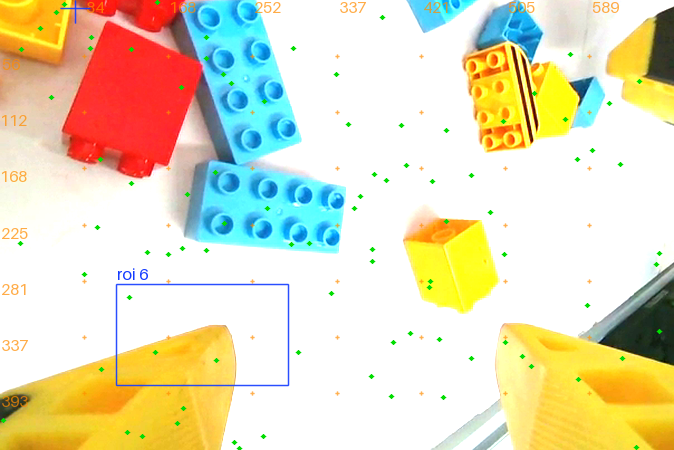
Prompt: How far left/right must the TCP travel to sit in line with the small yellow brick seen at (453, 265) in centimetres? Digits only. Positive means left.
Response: -4.6

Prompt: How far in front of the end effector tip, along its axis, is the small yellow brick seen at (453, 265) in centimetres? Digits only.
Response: 11.3

